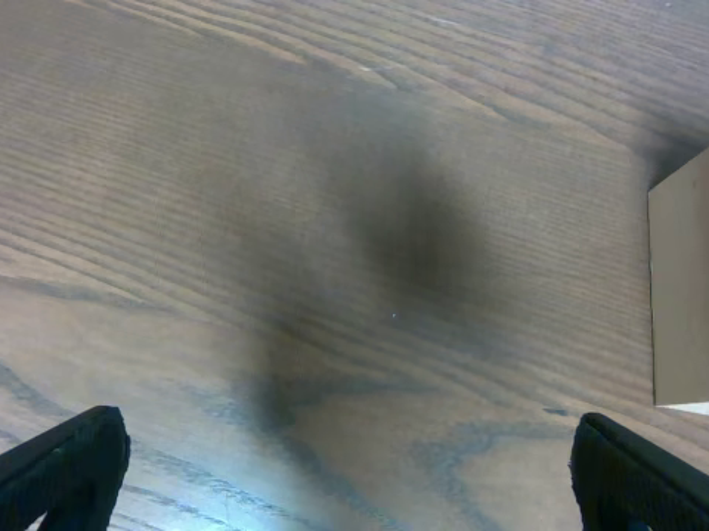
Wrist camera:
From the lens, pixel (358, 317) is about 261 millimeters away.
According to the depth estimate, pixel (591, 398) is 257 millimeters from the camera.
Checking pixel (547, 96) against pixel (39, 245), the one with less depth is pixel (39, 245).
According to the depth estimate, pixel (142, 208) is 272 millimeters from the camera.
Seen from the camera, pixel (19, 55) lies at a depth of 301 millimeters.
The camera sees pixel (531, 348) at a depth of 263 millimeters.
